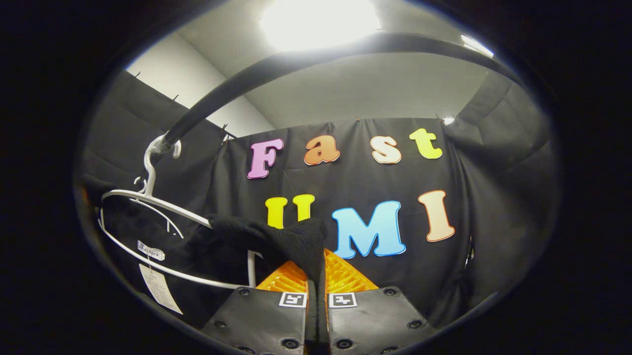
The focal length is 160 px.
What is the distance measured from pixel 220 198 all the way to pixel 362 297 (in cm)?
111.9

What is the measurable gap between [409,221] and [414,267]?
0.242 metres

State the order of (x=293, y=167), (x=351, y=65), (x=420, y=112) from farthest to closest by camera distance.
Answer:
1. (x=420, y=112)
2. (x=351, y=65)
3. (x=293, y=167)

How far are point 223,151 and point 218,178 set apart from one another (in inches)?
13.02

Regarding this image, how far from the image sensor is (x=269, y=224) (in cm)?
81.4

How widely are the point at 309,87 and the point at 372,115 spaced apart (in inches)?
52.67

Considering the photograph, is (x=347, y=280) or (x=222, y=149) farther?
(x=222, y=149)

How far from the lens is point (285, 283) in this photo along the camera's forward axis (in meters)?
0.084

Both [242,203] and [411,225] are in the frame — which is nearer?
[411,225]

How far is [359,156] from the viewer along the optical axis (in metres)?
0.872

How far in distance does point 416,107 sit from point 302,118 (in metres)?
2.349

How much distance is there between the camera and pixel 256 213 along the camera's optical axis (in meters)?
0.874

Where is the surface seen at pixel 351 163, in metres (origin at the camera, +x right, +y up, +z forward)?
(0.188, 0.110, 0.858)

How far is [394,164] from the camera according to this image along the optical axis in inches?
30.40

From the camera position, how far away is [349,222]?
2.244ft

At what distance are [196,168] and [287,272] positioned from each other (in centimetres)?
126.9

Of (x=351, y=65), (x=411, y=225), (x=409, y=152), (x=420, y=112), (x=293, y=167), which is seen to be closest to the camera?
(x=411, y=225)

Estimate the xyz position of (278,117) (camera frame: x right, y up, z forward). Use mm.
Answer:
(-817, 1528, 3011)

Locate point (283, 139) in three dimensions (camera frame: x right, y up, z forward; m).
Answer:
(-0.253, 0.349, 1.110)

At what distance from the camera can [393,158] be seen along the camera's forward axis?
798 millimetres

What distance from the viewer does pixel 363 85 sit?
2.108m

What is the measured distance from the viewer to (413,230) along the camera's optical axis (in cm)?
55.9

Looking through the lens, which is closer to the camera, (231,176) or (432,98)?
(231,176)
